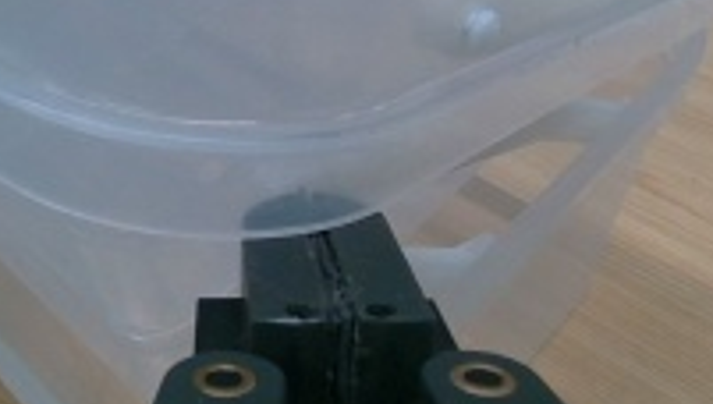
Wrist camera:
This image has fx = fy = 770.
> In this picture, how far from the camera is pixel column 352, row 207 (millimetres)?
About 117 mm.
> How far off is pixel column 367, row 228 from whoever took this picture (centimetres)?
I'd estimate 11.4 cm.
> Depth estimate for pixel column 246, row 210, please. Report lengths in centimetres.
Pixel column 246, row 210 sits about 10.4 cm away.
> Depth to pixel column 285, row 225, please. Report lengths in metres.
The camera is 0.109 m from pixel column 285, row 225.
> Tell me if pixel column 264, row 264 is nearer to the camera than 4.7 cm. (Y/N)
N.
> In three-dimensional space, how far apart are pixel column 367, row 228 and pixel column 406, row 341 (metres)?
Just about 0.032 m.
